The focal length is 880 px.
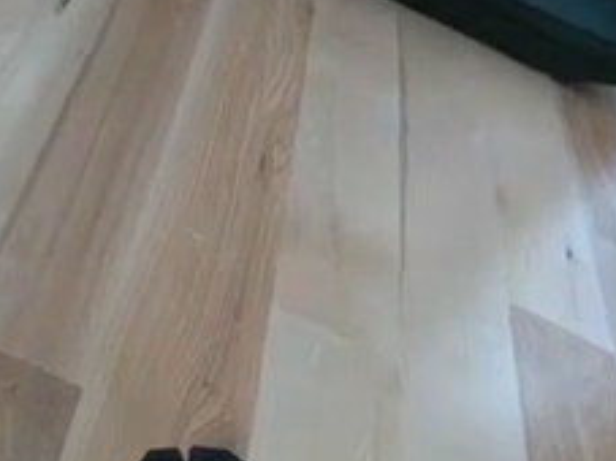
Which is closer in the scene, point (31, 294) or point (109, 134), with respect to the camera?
point (31, 294)

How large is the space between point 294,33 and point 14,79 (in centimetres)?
14.9

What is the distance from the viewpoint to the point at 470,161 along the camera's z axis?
0.390m

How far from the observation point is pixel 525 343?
0.316 m

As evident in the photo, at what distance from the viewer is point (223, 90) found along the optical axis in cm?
32.7

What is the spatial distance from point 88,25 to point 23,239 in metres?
0.115

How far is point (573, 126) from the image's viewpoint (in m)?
0.473

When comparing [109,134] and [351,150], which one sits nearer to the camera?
[109,134]

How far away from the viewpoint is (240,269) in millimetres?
262

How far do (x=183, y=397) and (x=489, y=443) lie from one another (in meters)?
0.101

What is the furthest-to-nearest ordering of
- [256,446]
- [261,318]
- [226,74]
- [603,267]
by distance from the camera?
[603,267] → [226,74] → [261,318] → [256,446]

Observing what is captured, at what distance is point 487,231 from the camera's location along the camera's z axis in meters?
0.355

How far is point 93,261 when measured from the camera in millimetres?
231

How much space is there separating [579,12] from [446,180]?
0.168 meters

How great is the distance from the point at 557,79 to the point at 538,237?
0.157m

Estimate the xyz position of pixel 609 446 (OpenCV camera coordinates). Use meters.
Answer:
(0.094, 0.070, 0.300)

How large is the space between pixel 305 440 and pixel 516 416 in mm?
84

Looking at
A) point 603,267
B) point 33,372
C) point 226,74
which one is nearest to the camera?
point 33,372

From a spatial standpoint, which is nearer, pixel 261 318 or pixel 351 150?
pixel 261 318

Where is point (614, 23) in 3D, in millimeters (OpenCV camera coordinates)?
(147, -101, 495)

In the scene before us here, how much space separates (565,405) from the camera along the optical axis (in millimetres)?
303

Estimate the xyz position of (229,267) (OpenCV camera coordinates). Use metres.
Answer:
(-0.024, 0.011, 0.260)

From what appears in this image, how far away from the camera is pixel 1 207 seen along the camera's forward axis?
226mm
